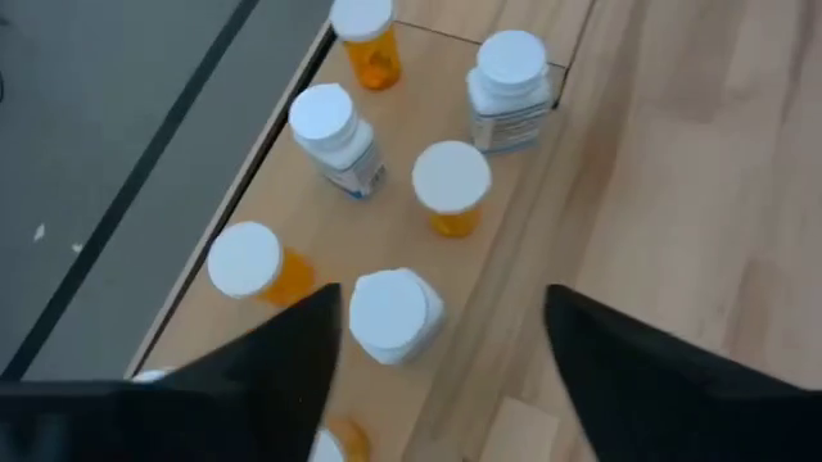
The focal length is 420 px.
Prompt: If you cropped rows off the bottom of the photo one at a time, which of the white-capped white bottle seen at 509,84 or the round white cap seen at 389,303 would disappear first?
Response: the round white cap

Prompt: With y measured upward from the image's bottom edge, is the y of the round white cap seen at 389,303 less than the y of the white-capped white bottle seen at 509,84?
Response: yes

